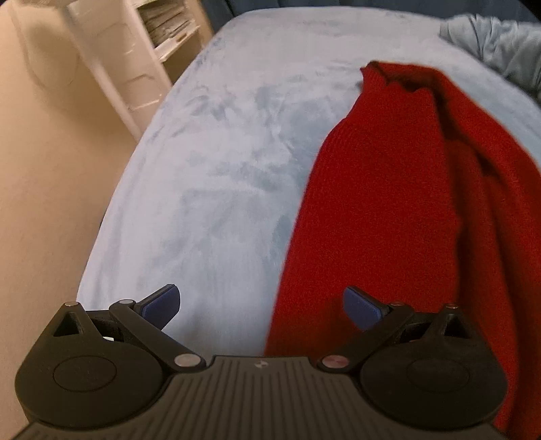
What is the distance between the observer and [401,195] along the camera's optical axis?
223 mm

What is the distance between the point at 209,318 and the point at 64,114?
0.806 meters

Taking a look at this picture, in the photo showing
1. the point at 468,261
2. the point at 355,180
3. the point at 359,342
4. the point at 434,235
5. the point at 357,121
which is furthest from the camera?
the point at 357,121

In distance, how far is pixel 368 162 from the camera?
24.8 centimetres

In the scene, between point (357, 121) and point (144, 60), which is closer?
point (357, 121)

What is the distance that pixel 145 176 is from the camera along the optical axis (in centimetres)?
34.0

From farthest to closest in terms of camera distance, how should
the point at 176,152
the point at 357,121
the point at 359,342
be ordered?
1. the point at 176,152
2. the point at 357,121
3. the point at 359,342

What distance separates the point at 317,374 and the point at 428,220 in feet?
0.685

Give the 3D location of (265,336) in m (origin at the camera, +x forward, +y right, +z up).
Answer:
(0.199, 0.002, -0.090)

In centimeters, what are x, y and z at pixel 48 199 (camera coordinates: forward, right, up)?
(54.1, -63.3, 8.8)

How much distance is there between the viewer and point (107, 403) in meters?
0.038

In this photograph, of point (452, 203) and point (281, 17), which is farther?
point (281, 17)

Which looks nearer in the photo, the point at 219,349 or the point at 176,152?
the point at 219,349

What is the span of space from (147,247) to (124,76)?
2.560 ft

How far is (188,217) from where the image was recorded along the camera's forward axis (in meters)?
0.280

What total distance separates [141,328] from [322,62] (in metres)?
0.557

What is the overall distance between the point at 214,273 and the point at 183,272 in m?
0.035

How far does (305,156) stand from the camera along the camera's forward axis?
0.974 feet

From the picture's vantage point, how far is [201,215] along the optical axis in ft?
0.912

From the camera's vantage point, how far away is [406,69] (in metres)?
0.297

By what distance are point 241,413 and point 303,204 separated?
217 millimetres

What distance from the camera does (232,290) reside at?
8.92 inches

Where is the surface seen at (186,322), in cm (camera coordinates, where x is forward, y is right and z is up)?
(21.8, -7.2, -8.7)
